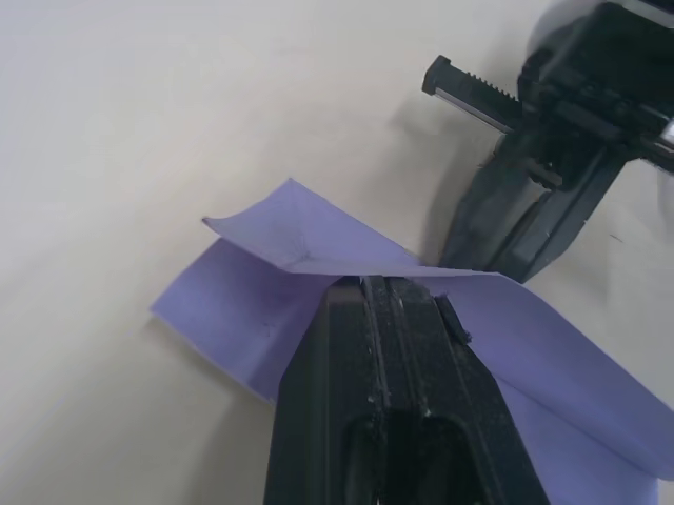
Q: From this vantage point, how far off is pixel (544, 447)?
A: Approx. 0.109 meters
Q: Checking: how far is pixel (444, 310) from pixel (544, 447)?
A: Approx. 0.066 meters
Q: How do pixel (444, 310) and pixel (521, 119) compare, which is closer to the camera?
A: Pixel (444, 310)
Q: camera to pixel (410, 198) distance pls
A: Approx. 0.157 meters
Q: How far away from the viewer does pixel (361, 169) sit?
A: Approx. 0.162 meters
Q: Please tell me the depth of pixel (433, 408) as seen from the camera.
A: Approx. 0.056 meters
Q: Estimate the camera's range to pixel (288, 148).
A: Approx. 0.163 meters
